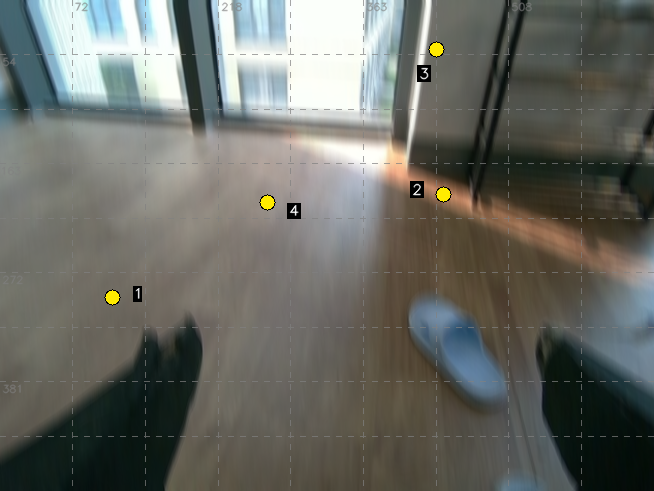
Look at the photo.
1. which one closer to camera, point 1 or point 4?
Point 1
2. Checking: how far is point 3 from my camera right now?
1.24 metres
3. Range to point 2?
1.26 metres
